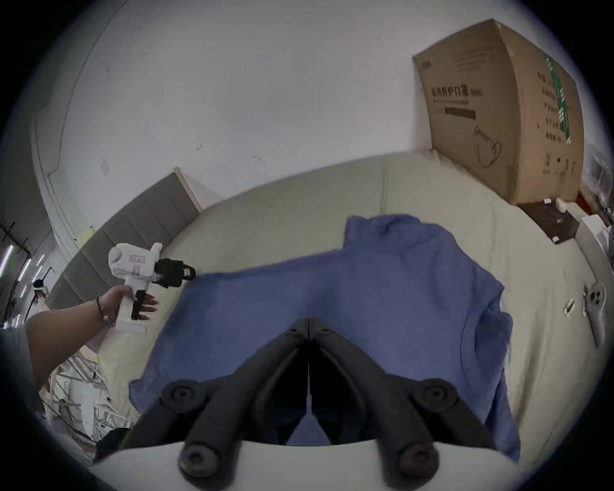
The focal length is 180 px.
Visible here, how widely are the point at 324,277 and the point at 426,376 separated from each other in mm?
220

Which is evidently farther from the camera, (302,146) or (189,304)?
(302,146)

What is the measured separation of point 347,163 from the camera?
0.820 meters

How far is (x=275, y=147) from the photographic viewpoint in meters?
0.876

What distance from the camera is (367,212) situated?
1.391 ft

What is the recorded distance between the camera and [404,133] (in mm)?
706

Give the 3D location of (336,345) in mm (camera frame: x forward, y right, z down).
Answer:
(76, 14, 47)

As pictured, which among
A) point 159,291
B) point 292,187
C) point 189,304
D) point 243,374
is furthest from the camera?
point 292,187

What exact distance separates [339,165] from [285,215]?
46.1 cm

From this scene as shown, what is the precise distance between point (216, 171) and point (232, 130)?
302 millimetres

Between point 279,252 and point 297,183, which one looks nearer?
point 279,252

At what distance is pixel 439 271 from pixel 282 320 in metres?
0.258

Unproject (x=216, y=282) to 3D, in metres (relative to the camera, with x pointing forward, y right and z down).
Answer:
(0.400, -0.221, 0.089)

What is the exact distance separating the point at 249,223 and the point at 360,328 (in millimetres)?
522

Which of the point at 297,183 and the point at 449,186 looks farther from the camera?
the point at 297,183

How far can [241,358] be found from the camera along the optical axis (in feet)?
0.756

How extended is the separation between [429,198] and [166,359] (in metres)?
0.716

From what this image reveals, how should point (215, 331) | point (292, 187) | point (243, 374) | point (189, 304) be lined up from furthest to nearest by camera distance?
point (292, 187) → point (189, 304) → point (215, 331) → point (243, 374)

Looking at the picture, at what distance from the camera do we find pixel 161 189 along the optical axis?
34.01 inches

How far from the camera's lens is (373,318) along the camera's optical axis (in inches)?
8.66

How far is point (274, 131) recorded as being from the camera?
2.679ft

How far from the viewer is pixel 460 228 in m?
0.275

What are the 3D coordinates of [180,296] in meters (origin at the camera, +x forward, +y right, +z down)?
(0.411, -0.349, 0.141)
